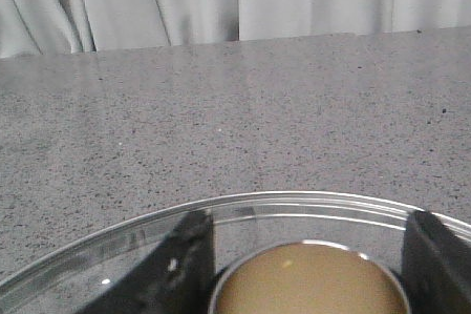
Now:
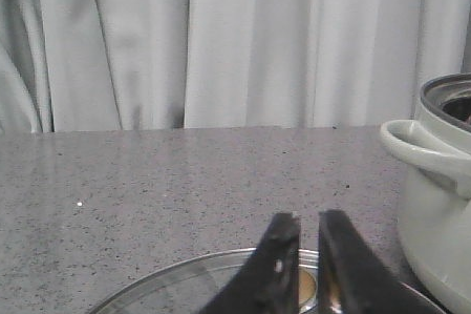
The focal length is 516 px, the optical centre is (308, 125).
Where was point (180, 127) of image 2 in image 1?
[236, 39]
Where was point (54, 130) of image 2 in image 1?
[95, 48]
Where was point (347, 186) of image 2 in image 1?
[444, 111]
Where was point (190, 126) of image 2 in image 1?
[246, 38]
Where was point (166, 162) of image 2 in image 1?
[220, 85]
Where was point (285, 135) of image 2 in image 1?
[360, 45]
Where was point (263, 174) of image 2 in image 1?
[336, 98]
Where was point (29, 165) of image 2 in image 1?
[67, 94]
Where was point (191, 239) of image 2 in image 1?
[252, 190]
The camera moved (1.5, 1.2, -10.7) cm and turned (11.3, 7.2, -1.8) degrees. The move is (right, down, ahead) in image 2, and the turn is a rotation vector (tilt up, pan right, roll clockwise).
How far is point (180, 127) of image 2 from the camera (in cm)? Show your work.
In image 1: (236, 39)
Lens distortion: small
With the camera's turn undone = (236, 39) rotated by (-11.3, -7.2, 1.8) degrees = (171, 138)
Disparity in y = 138 - 127 = 11 px
Pixels from centre = 138 - 125 = 13 px
Depth = (focal length * move down - pixels from centre * move ahead) / disparity = (516 * 1.2 - 13 * (-10.7)) / 11 = (619.2 - (-139.1)) / 11 = 758.3 / 11 = 68.9 cm
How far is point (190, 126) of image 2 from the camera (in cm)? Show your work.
In image 1: (246, 38)
Lens distortion: small
With the camera's turn undone = (246, 38) rotated by (-11.3, -7.2, 1.8) degrees = (181, 137)
Disparity in y = 137 - 126 = 11 px
Pixels from centre = 137 - 125 = 12 px
Depth = (focal length * move down - pixels from centre * move ahead) / disparity = (516 * 1.2 - 12 * (-10.7)) / 11 = (619.2 - (-128.4)) / 11 = 747.6 / 11 = 68.0 cm
